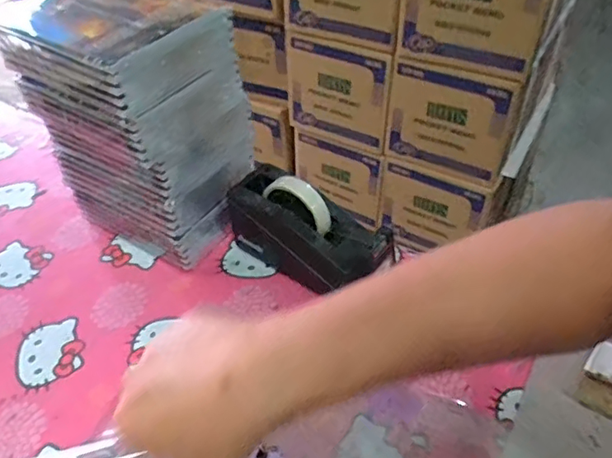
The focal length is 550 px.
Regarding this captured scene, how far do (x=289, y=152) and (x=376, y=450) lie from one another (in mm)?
1357

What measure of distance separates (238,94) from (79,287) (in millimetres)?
308

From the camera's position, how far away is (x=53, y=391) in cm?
57.1

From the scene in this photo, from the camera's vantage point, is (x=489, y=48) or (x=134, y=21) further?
(x=489, y=48)

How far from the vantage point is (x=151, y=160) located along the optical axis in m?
0.560

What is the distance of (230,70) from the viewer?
23.81 inches

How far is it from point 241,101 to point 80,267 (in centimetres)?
29.7

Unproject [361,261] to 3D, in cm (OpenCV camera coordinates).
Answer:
(5.9, 3.5, 58.1)

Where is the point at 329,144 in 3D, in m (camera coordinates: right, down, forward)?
(0.068, -0.246, 1.592)

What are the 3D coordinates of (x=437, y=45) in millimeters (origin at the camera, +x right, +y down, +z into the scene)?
(297, -415, 1235)

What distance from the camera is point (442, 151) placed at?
54.84 inches

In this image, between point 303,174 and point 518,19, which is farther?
point 303,174

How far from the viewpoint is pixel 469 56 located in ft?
3.982

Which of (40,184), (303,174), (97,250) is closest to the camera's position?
(97,250)

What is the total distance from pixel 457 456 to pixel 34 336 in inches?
18.66

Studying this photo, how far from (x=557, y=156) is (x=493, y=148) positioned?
14.5 cm

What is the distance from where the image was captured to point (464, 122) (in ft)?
4.315

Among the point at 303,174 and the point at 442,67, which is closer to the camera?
the point at 442,67

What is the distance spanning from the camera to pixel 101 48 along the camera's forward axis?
496 mm

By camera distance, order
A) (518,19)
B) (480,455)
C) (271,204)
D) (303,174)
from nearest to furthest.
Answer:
(480,455), (271,204), (518,19), (303,174)

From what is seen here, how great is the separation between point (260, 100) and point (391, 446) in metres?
1.360

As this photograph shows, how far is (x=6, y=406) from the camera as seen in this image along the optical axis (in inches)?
22.03

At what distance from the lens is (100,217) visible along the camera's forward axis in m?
0.728
